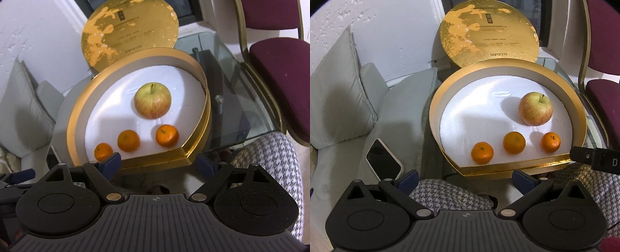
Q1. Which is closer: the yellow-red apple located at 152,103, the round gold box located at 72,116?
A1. The yellow-red apple.

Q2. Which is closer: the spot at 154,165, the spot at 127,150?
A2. The spot at 154,165.

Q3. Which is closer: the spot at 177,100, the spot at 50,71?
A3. The spot at 177,100.

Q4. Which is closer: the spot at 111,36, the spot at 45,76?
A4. The spot at 111,36.

